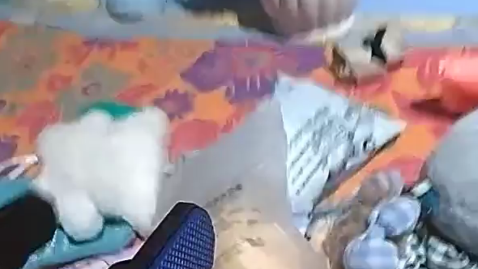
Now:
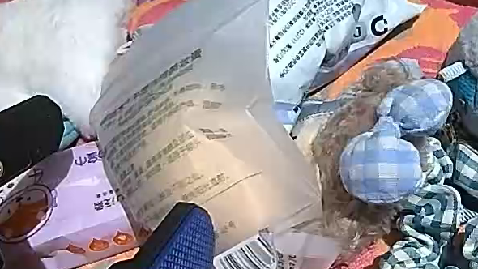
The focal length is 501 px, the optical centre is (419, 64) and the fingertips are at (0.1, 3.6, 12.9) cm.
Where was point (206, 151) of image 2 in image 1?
[250, 254]
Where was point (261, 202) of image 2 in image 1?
out of view
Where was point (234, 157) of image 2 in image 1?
[269, 257]
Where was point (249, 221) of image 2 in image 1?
out of view
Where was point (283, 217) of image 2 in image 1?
out of view
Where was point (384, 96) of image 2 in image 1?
[372, 209]
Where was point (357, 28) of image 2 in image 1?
[352, 150]
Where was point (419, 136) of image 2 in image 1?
[398, 236]
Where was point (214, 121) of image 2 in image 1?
[254, 232]
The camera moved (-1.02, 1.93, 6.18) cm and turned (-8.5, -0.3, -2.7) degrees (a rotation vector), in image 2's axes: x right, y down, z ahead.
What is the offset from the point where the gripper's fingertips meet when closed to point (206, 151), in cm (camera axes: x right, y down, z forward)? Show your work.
Match in image 1: (250, 254)
Lens distortion: too large to triangulate
Depth ≈ 11.3 cm
Right of the camera ≈ -5.2 cm
Down from the camera ≈ 2.1 cm
From the fingertips = (right, down, depth) - fingertips = (-5.2, 2.1, 11.3) - (0.1, 3.6, 12.9) = (-5.3, -1.5, -1.6) cm
Is that point where the fingertips would close? no
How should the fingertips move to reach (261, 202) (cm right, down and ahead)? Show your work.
Match in image 1: out of view, so can't triangulate
Depth ≈ 11.5 cm
Right of the camera ≈ -3.9 cm
Down from the camera ≈ 3.4 cm
From the fingertips = (right, down, depth) - fingertips = (-3.9, 3.4, 11.5) - (0.1, 3.6, 12.9) = (-4.0, -0.2, -1.4) cm
Is that point where the fingertips would close? maybe
